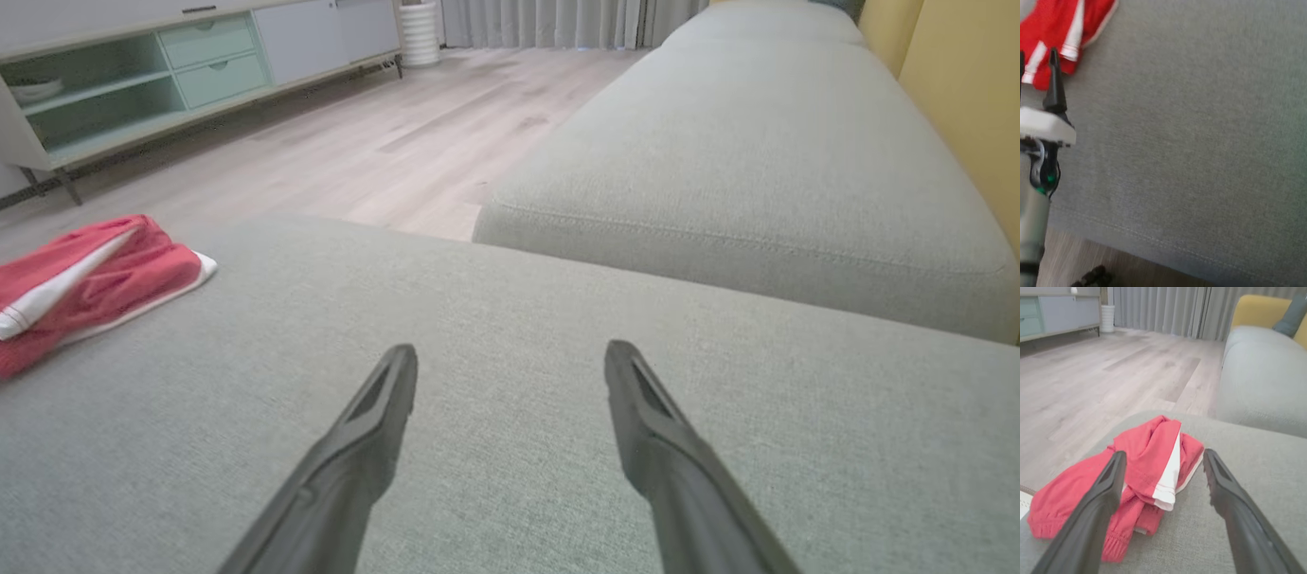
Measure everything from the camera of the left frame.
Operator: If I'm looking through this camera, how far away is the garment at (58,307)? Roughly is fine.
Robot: 31 cm
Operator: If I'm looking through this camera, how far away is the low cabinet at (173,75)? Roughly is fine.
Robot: 185 cm
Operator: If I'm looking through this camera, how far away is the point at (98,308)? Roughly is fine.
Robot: 33 cm
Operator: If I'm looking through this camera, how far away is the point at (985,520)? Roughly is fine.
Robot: 17 cm
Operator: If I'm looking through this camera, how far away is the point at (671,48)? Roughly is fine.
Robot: 125 cm
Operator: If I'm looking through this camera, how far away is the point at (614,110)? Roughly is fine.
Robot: 75 cm
